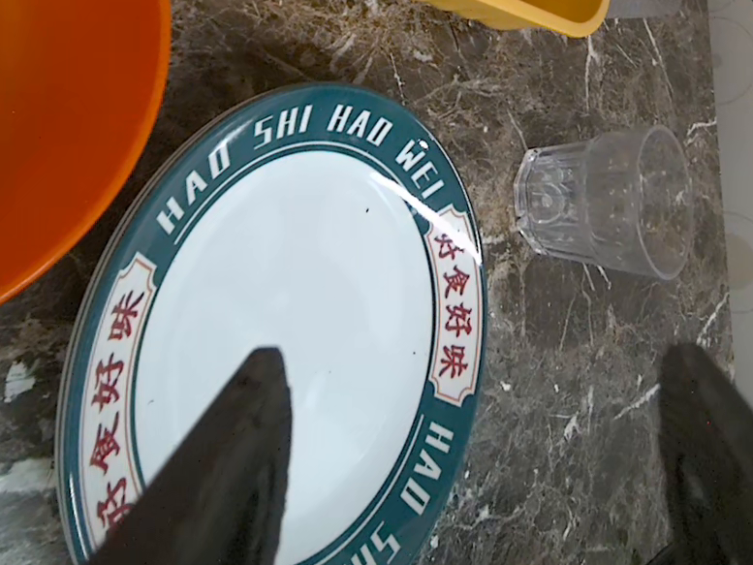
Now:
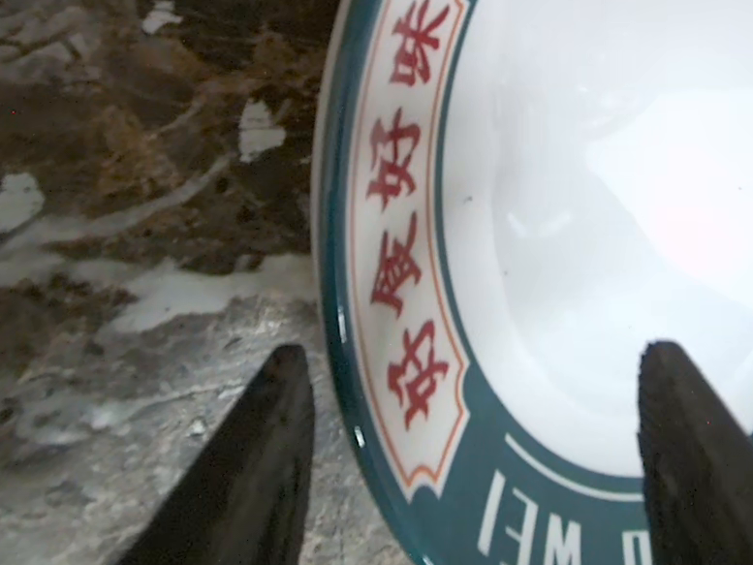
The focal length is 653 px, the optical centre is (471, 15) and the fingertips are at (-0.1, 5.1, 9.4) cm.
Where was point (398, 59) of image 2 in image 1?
[114, 326]
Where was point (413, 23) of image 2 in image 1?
[123, 305]
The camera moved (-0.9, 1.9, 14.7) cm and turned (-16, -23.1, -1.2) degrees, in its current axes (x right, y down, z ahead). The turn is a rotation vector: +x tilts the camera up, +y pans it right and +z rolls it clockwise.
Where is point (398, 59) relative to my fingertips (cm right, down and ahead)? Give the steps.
In image 1: (114, 326)
Lens distortion: small, but non-square pixels can throw off triangulation
Estimated depth ~ 10.3 cm
Right of the camera = (x - centre x) * depth / focal length = (398 - 471) * 10.3 / 653 = -1.2 cm
Down from the camera = (y - centre y) * depth / focal length = (59 - 15) * 10.3 / 653 = 0.7 cm
Offset = (right, down, depth) - fingertips = (-1.2, 0.7, 10.3) - (-0.1, 5.1, 9.4) = (-1.1, -4.4, 0.9) cm
Between the fingers? no
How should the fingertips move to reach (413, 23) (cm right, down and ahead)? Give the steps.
In image 1: (123, 305)
Lens distortion: small, but non-square pixels can throw off triangulation
Estimated depth ~ 10.4 cm
Right of the camera = (x - centre x) * depth / focal length = (413 - 471) * 10.4 / 653 = -0.9 cm
Down from the camera = (y - centre y) * depth / focal length = (23 - 15) * 10.4 / 653 = 0.1 cm
Offset = (right, down, depth) - fingertips = (-0.9, 0.1, 10.4) - (-0.1, 5.1, 9.4) = (-0.8, -5.0, 1.0) cm
Between the fingers? no
